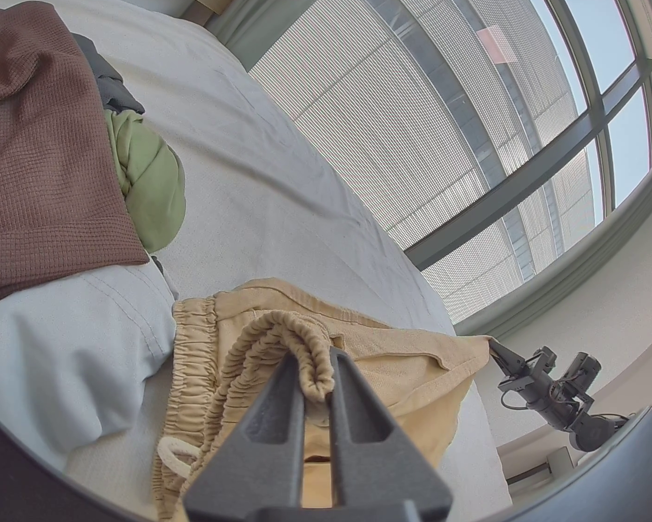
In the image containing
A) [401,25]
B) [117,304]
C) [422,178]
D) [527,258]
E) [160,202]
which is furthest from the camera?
[527,258]

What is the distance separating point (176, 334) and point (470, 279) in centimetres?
175.0

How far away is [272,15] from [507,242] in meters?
1.760

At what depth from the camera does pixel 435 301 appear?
1.263 m

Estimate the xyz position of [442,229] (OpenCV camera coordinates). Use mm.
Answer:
(703, -176, 1368)

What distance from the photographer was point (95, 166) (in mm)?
105

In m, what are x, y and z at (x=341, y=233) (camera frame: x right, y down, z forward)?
(0.036, -0.062, 0.556)

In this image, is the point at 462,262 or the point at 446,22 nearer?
the point at 446,22

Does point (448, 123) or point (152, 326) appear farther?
point (448, 123)

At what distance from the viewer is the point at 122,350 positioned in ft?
0.302

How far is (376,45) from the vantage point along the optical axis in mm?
803

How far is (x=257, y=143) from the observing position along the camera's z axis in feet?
1.447

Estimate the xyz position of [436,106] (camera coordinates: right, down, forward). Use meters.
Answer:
(0.551, -0.727, 0.964)

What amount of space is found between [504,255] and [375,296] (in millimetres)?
1399

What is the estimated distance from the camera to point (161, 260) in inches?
6.82

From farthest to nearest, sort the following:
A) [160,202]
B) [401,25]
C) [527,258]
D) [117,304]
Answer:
[527,258] > [401,25] > [160,202] > [117,304]

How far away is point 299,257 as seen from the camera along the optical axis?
14.03 inches

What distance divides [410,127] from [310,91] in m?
0.508

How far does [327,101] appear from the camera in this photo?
3.118 ft

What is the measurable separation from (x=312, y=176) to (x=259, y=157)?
9.99 inches

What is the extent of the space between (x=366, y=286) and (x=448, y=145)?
3.344 feet

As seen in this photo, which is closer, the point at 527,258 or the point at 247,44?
the point at 247,44

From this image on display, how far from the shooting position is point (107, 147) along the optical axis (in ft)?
0.370
